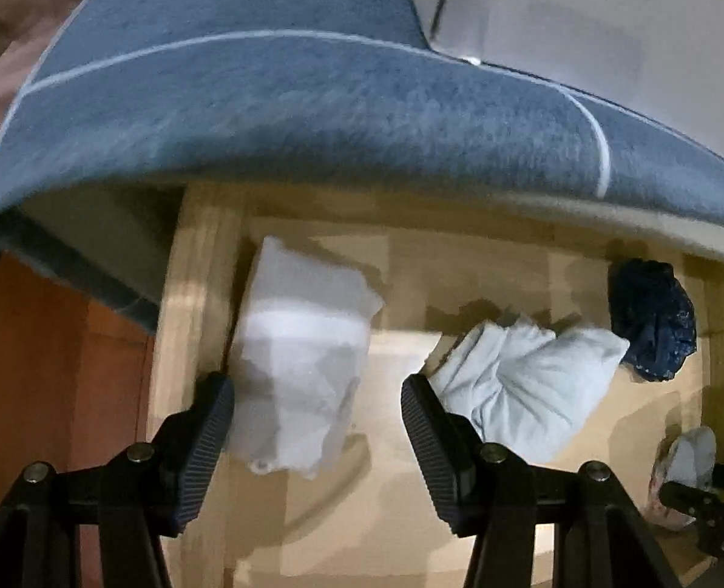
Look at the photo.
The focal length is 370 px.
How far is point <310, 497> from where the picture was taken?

~165 mm

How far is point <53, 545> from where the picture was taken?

~40 mm

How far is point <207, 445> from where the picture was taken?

~86 mm

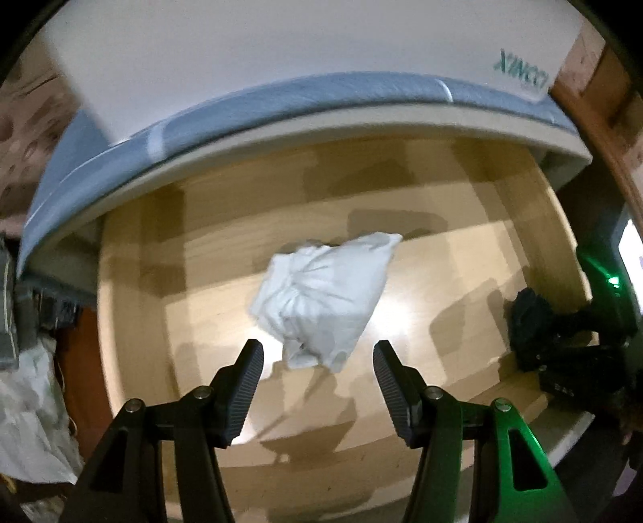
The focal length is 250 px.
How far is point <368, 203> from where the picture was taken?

~227 mm

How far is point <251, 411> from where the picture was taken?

~172 mm

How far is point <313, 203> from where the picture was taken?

~226 mm

